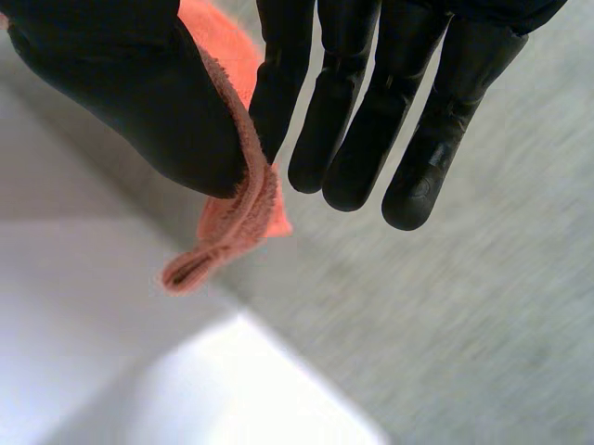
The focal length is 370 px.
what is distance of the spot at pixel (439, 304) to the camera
I'd estimate 57.6 cm.
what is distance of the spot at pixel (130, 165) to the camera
I'd estimate 63.9 cm.
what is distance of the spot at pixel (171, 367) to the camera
I'd estimate 41.8 cm.
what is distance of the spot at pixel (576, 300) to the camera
I'd estimate 54.3 cm.
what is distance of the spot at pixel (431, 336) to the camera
I'd estimate 58.3 cm.
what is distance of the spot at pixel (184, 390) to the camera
I'd estimate 40.5 cm.
